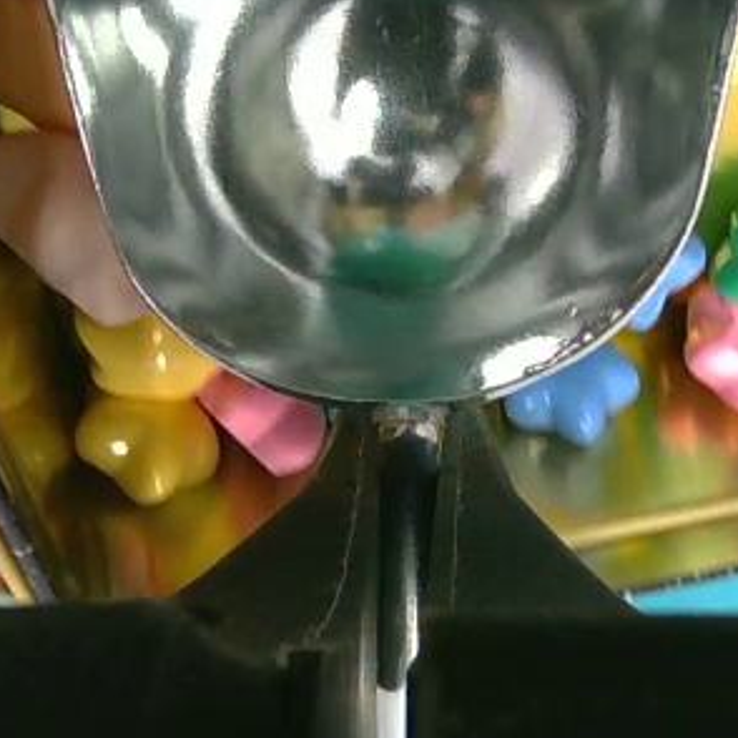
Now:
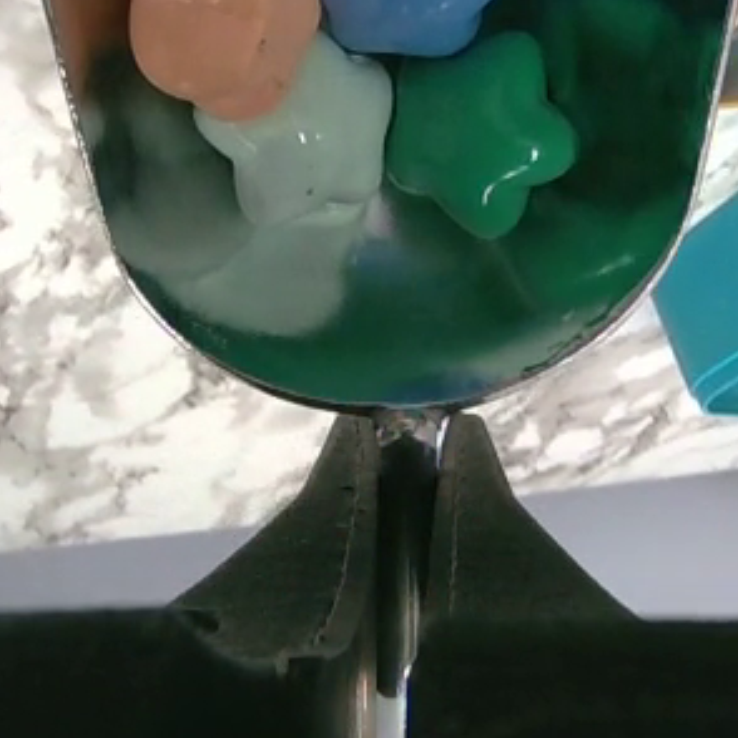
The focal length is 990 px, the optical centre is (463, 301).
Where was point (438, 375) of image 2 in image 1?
moved
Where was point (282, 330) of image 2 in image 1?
moved
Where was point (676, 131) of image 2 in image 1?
moved
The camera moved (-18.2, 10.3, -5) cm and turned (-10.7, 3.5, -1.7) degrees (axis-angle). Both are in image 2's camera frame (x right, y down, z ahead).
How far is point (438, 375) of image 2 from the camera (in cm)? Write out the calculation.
Same point in image 1: it moved, so can't triangulate
Depth ≈ 11.6 cm
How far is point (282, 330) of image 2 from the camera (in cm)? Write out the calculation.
Same point in image 1: it moved, so can't triangulate
Depth ≈ 11.4 cm
